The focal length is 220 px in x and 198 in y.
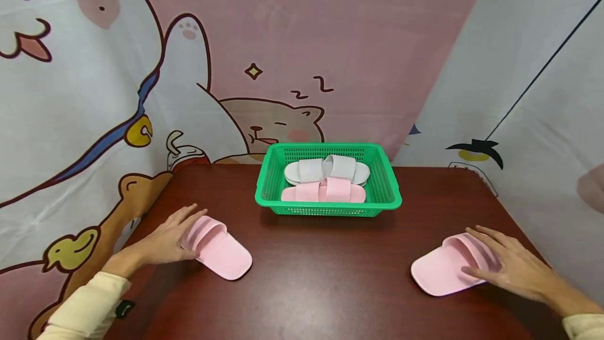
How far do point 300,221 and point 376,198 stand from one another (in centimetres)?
22.1

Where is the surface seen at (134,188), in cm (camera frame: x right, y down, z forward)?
(-41.9, 4.9, 57.6)

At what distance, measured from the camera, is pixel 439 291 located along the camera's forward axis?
44.5cm

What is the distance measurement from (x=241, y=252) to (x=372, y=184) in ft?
1.36

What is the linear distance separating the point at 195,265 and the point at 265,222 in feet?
0.65

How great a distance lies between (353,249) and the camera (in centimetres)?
53.8

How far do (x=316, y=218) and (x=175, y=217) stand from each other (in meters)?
0.34

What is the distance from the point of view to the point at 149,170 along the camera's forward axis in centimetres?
61.7

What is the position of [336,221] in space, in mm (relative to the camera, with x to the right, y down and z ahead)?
(110, 148, 596)

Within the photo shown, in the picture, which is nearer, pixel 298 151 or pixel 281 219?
pixel 281 219

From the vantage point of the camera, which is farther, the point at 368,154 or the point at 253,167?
the point at 253,167

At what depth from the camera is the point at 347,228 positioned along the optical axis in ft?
1.91

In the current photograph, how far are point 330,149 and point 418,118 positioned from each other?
0.832 ft

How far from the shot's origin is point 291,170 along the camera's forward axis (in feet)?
2.24

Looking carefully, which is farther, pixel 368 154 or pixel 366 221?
pixel 368 154

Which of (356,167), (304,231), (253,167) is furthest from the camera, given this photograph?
(253,167)

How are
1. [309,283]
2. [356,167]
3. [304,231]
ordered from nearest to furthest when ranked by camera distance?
[309,283], [304,231], [356,167]

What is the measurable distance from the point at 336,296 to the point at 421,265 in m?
0.20

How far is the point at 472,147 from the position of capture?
0.67m

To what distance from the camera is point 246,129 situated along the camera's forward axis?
2.185 ft

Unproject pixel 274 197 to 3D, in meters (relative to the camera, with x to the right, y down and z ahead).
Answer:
(-0.060, 0.082, 0.637)

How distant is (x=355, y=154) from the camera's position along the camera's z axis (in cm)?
69.3

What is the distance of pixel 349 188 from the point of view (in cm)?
61.0
